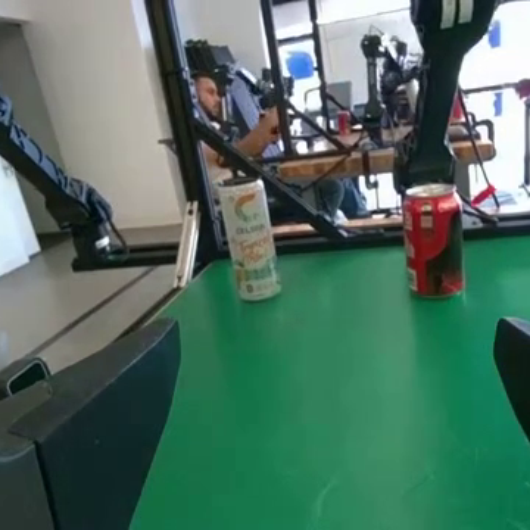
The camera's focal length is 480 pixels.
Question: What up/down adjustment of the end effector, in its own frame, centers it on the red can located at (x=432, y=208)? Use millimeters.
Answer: Down: 70 mm.

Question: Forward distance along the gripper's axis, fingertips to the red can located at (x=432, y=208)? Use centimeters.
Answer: Approx. 41.8 cm.

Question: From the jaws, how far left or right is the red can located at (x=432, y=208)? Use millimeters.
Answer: Right: 129 mm.

